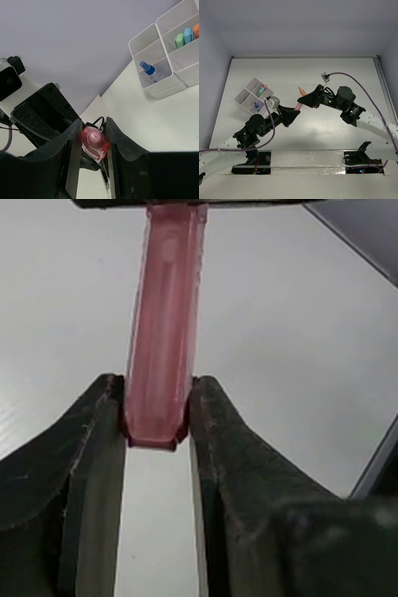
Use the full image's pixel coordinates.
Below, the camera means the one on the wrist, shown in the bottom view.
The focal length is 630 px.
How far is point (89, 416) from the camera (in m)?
0.112
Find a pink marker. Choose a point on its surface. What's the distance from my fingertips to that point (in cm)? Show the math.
Where the fingertips would meet: at (158, 387), depth ≈ 14.9 cm
Pink marker: at (166, 312), depth ≈ 13.1 cm
Ahead = object depth − fingertip depth = 13.1 − 14.9 = -1.8 cm
Right of the fingertips ≈ 0.2 cm
Down from the fingertips ≈ -1.8 cm
Straight-line distance = √(ahead² + right² + down²) = √((-1.8)² + 0.2² + (-1.8)²) = 2.6 cm
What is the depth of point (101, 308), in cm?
50.6
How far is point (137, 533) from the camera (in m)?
0.104
